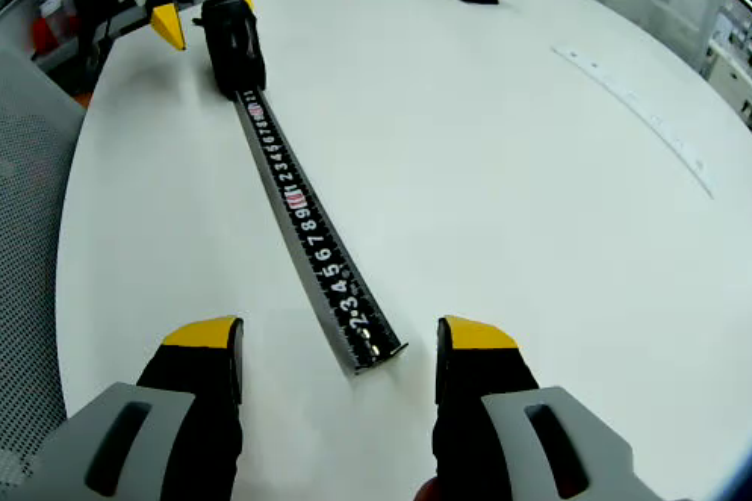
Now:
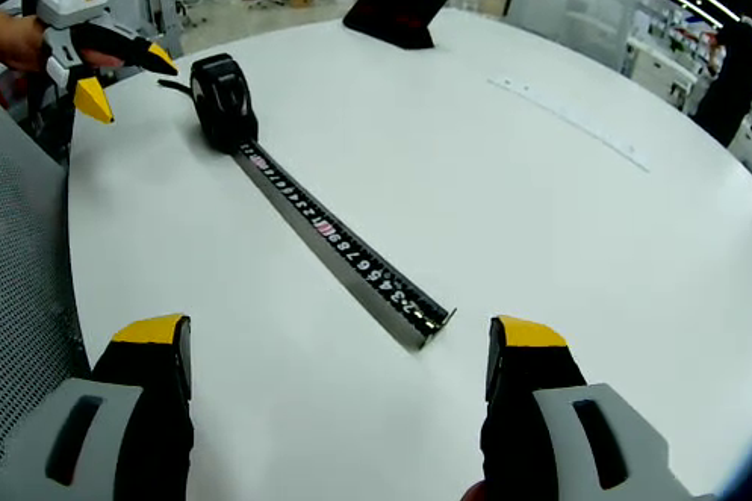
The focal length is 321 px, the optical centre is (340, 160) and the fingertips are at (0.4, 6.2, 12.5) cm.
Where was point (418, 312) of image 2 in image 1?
[366, 330]
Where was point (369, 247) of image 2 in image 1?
[336, 233]
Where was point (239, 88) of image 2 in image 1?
[243, 30]
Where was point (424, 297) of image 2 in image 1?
[378, 314]
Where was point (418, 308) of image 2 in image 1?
[368, 325]
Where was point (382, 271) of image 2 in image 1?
[341, 267]
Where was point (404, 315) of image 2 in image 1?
[346, 331]
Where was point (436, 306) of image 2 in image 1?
[388, 330]
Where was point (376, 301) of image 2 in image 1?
[322, 305]
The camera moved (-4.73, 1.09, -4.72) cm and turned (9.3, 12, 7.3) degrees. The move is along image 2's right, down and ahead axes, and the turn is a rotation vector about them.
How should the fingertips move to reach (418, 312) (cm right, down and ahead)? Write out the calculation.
In image 1: (366, 330)
Lens distortion: noticeable, but triangulation still works here
Corrected for the turn = (366, 330) rotated by (-9.3, -12, -7.3) degrees = (325, 402)
Shift in x = 325 - 418 = -93 px
Pixels from centre = 325 - 340 = -15 px
Depth = (focal length × move right - pixels from centre × move ahead) / shift = (321 × (-4.73) - (-15) × (-4.72)) / (-93) = (-1518.33 - 70.8) / (-93) = -1589.13 / (-93) = 17.1 cm
Right of the camera ≈ 4.6 cm
Down from the camera ≈ 9.0 cm
Offset = (right, down, depth) - fingertips = (4.6, 9.0, 17.1) - (0.4, 6.2, 12.5) = (4.2, 2.8, 4.6) cm
Between the fingers? no
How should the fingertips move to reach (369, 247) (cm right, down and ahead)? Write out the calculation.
In image 1: (336, 233)
Lens distortion: small
Corrected for the turn = (336, 233) rotated by (-9.3, -12, -7.3) degrees = (279, 297)
Shift in x = 279 - 369 = -90 px
Pixels from centre = 279 - 340 = -61 px
Depth = (focal length × move right - pixels from centre × move ahead) / shift = (321 × (-4.73) - (-61) × (-4.72)) / (-90) = (-1518.33 - 287.92) / (-90) = -1806.25 / (-90) = 20.1 cm
Right of the camera ≈ 1.9 cm
Down from the camera ≈ 5.6 cm
Offset = (right, down, depth) - fingertips = (1.9, 5.6, 20.1) - (0.4, 6.2, 12.5) = (1.5, -0.6, 7.6) cm
Between the fingers? no
